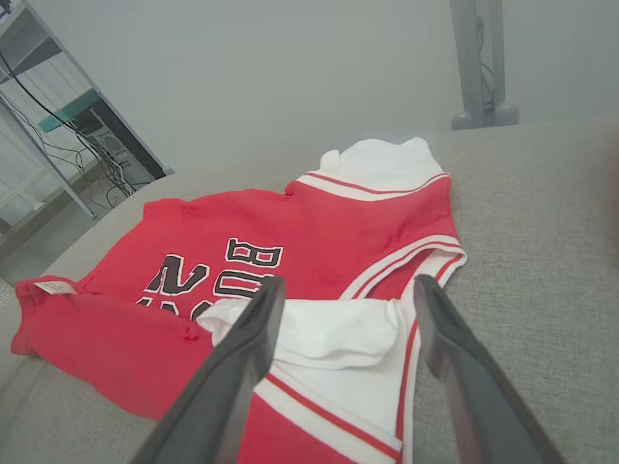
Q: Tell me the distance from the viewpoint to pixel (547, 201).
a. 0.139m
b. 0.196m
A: b.
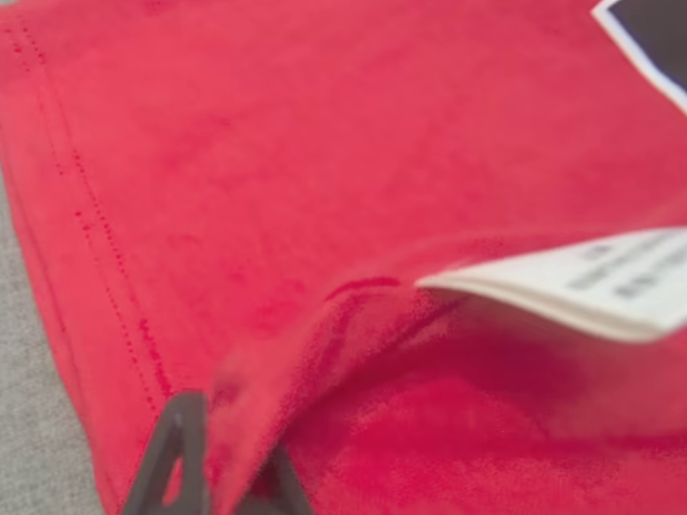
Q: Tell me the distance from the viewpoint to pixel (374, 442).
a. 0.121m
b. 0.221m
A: a.
